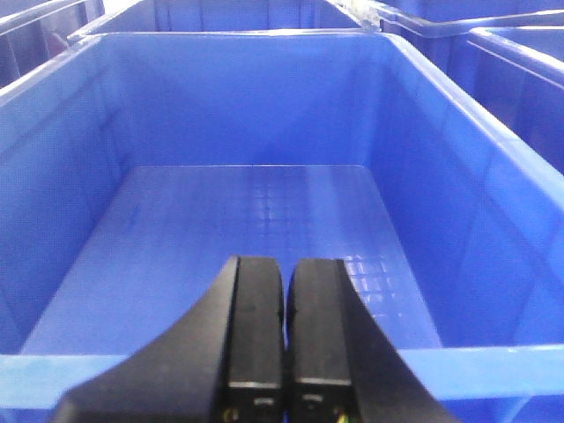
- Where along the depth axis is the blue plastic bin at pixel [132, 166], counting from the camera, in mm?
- 525 millimetres.
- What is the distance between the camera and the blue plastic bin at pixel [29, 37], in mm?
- 690 millimetres.
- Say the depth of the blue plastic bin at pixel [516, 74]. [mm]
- 426 millimetres.
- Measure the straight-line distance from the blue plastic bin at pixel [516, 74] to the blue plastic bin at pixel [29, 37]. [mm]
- 684 millimetres.
